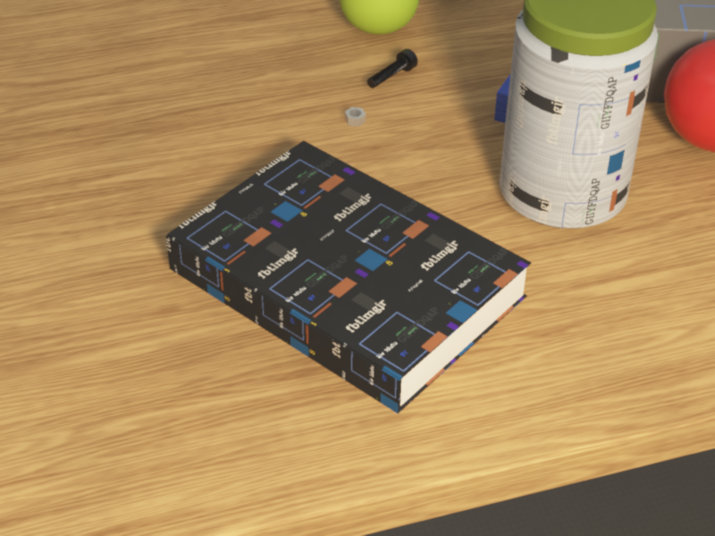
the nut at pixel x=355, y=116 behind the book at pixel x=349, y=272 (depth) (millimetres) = 157
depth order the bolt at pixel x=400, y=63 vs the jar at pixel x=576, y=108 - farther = bolt
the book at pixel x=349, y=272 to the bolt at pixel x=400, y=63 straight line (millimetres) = 243
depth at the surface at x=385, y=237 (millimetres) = 811
